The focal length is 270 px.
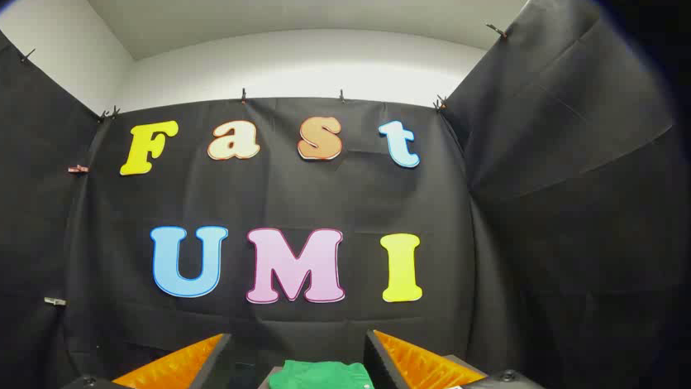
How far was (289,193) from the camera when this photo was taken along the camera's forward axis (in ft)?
3.437

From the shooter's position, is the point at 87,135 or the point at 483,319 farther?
the point at 87,135

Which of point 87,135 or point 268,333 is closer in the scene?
point 268,333

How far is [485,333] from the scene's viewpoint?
0.788 meters

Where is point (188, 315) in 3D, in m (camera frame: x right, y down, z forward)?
(-0.551, 0.490, 0.752)

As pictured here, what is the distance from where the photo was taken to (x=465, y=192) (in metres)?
1.129

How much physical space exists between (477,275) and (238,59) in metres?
2.123

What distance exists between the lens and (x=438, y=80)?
67.77 inches

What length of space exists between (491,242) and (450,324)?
39.4 cm

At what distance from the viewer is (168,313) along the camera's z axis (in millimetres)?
737

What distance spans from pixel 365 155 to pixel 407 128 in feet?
1.001

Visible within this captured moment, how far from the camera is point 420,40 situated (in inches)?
81.24

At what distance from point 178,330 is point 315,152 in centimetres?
99.0

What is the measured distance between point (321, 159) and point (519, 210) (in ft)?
2.690

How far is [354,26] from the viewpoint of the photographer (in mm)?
2030

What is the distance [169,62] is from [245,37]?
68.9cm

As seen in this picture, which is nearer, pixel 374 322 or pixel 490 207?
pixel 374 322

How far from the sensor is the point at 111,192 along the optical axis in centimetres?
90.6

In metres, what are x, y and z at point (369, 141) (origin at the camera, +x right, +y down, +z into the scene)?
(0.116, -0.276, 1.222)

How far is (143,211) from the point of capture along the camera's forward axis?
90.2 centimetres

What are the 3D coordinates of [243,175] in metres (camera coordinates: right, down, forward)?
(-0.415, -0.098, 1.057)
